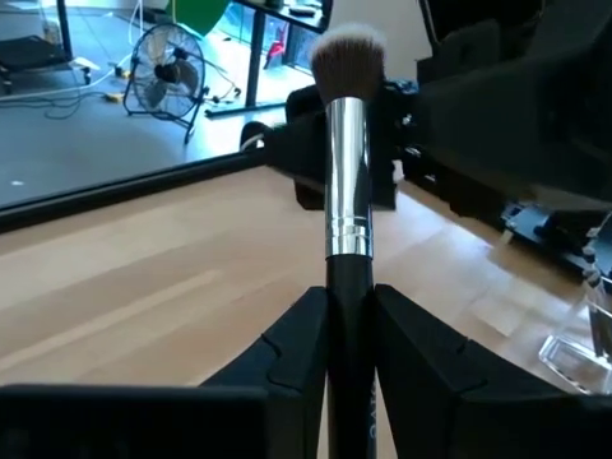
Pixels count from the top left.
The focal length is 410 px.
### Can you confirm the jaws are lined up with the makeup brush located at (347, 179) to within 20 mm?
nope

